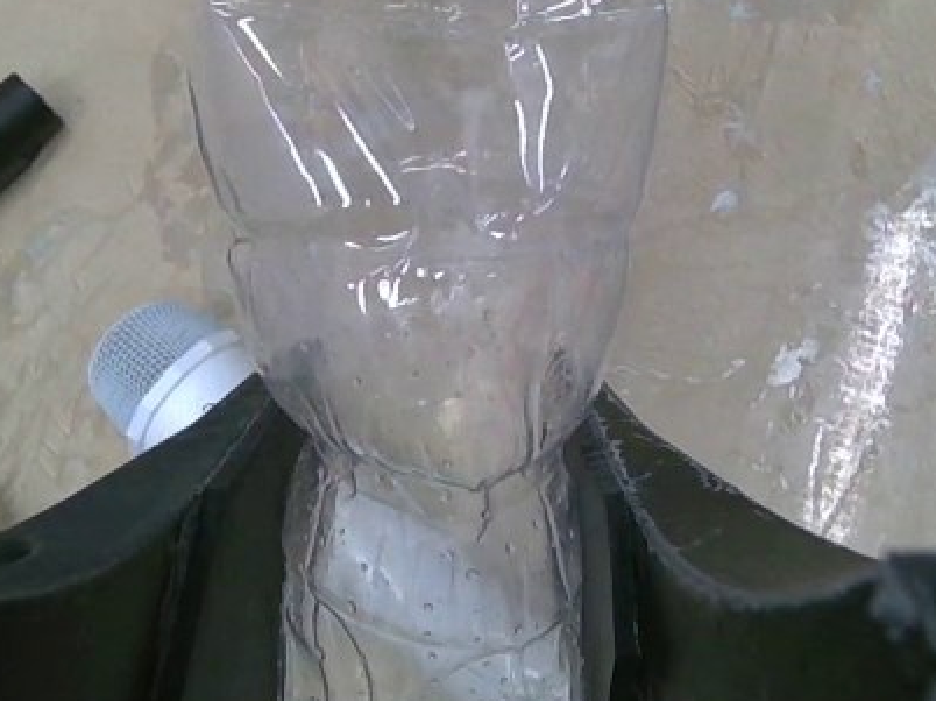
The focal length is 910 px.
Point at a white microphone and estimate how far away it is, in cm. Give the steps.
Pixel: (171, 362)
Edges: (105, 408), (218, 325)
Size in the image = sqrt((218 - 105)^2 + (408 - 325)^2) = 140 px
Actual size: about 4.2 cm
Depth = focal length * actual size / size in the image = 910 * 4.2 / 140 = 27.3 cm
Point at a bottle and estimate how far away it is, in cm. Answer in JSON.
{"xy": [429, 71], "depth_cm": 9.2}
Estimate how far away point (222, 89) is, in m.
0.093
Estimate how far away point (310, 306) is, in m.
0.091
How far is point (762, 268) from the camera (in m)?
0.306
